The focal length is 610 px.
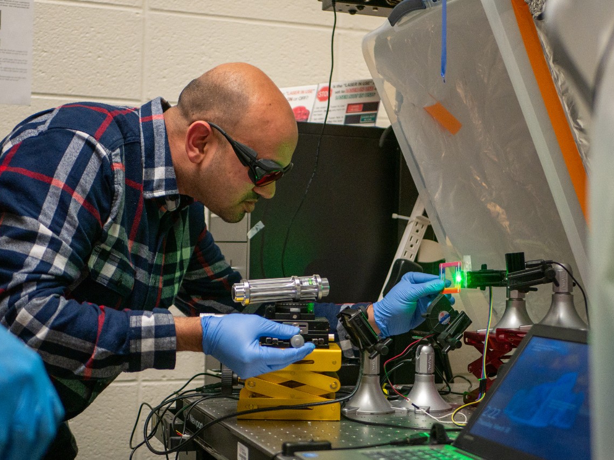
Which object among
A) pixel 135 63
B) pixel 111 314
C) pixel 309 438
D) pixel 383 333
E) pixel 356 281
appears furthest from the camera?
pixel 135 63

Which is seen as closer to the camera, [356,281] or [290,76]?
[356,281]

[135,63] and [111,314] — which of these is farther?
[135,63]

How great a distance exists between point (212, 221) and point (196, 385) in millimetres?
567

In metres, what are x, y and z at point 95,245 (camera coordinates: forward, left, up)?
(1.14, 0.40, -0.03)

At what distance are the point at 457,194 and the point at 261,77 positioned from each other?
1.60 ft

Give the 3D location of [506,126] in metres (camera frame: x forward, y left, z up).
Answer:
(1.13, -0.37, 0.19)

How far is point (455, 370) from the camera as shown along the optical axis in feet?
5.13

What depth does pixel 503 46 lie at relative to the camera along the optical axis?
0.91 metres

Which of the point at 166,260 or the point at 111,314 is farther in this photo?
the point at 166,260

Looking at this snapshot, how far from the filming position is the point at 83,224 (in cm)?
107

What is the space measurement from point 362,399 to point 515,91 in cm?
57

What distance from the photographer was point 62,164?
3.49ft

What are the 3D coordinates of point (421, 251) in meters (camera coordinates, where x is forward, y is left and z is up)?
(1.50, -0.28, -0.05)

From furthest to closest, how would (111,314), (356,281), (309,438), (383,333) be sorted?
(356,281), (383,333), (111,314), (309,438)

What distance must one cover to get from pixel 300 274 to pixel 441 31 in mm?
674

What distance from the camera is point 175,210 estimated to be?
52.4 inches

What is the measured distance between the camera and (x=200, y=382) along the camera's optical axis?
1916 mm

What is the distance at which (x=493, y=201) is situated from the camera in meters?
1.22

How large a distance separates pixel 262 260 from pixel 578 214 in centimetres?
81

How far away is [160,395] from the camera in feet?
6.21

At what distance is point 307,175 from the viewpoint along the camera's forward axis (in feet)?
5.08

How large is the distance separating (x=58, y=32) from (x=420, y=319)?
4.63 feet
